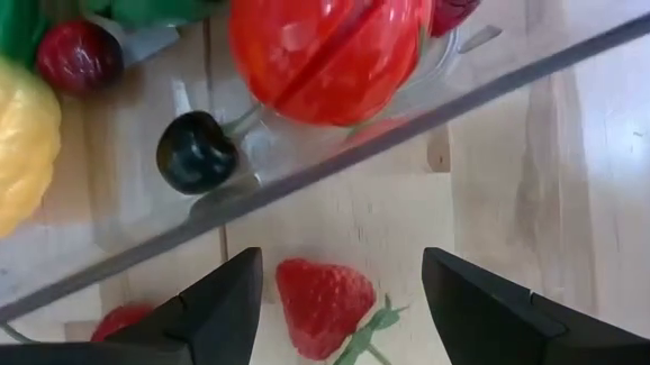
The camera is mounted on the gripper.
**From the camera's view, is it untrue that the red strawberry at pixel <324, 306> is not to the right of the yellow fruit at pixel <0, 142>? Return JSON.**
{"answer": "yes"}

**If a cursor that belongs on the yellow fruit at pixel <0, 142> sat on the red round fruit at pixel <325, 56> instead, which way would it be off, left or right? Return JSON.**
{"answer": "right"}

